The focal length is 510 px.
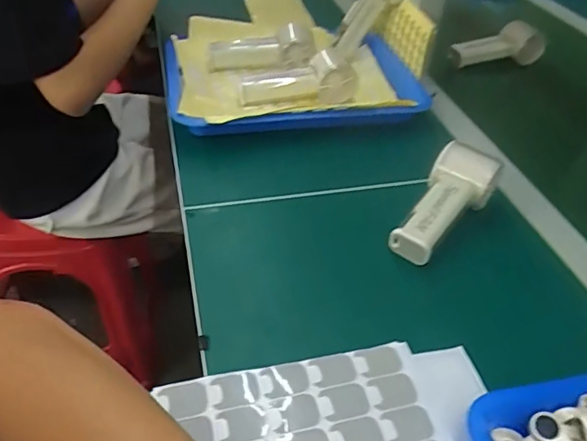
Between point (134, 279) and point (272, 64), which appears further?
point (134, 279)

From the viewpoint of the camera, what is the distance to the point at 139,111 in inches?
42.65

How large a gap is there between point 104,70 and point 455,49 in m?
0.528

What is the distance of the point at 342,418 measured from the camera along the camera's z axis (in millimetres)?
358

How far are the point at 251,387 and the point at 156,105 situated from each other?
2.934 ft

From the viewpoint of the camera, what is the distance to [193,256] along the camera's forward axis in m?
0.548

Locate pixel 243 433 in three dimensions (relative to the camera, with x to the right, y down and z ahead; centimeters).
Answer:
(-3.3, 14.4, 34.5)

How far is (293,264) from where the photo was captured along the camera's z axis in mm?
571

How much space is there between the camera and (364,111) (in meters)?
0.619

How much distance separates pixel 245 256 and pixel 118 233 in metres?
0.455

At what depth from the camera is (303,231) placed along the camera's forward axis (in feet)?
1.823

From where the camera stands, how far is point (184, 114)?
0.601 metres

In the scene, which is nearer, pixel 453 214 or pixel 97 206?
pixel 453 214

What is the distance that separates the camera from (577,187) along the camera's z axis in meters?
1.130

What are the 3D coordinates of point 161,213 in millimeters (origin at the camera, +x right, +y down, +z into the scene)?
(-243, -13, 948)

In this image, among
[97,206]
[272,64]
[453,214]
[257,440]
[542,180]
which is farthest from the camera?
[542,180]

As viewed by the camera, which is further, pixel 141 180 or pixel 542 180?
pixel 542 180

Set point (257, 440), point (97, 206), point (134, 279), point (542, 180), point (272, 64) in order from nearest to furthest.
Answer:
point (257, 440) < point (272, 64) < point (97, 206) < point (542, 180) < point (134, 279)

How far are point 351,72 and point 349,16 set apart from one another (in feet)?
0.489

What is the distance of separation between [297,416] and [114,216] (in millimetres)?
635

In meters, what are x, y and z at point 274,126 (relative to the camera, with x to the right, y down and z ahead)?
(-0.023, -0.112, 0.611)

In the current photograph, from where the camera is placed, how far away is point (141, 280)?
1.440 metres

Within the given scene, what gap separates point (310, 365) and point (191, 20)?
0.565 metres
